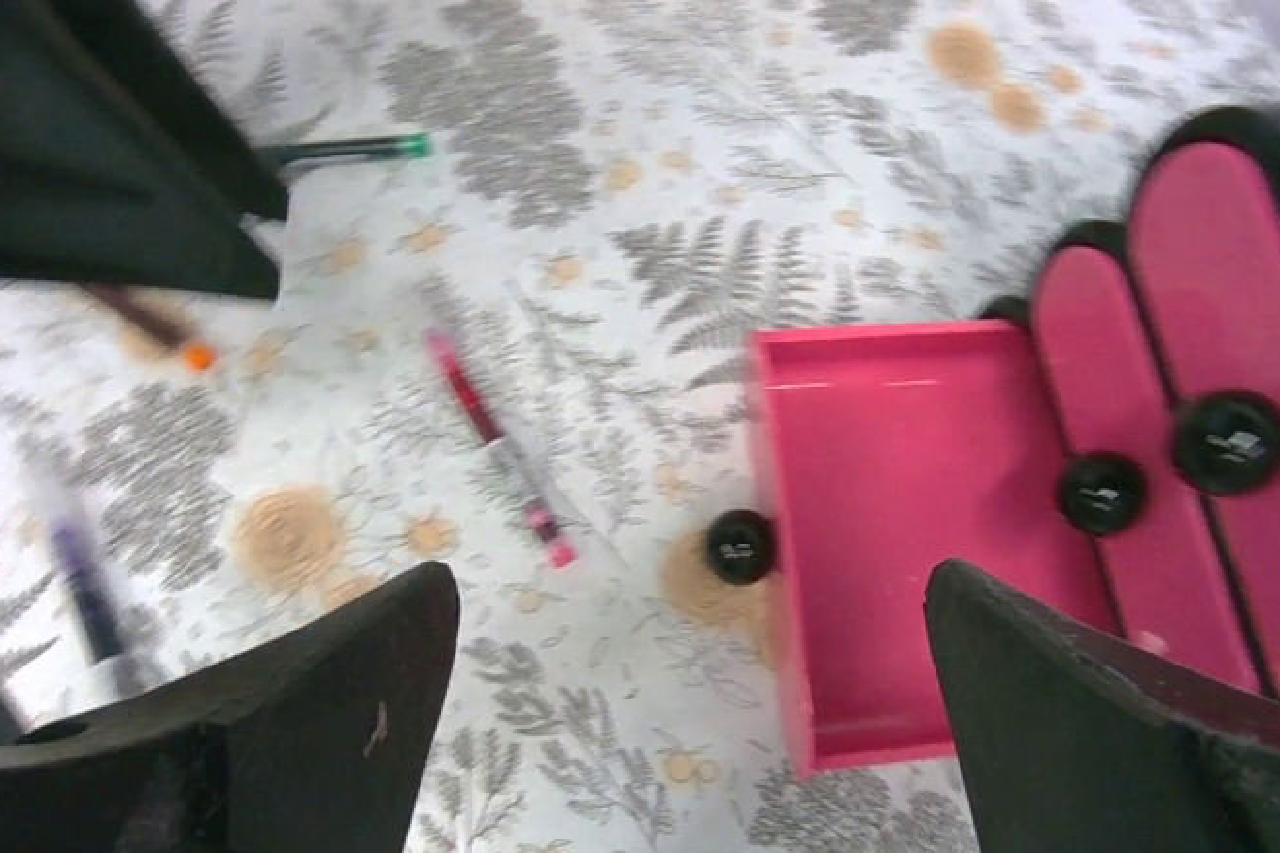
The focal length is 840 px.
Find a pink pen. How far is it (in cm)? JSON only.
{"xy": [507, 457], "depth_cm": 34.5}
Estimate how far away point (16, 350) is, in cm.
33.4
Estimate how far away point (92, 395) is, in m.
0.33
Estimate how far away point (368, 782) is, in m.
0.11
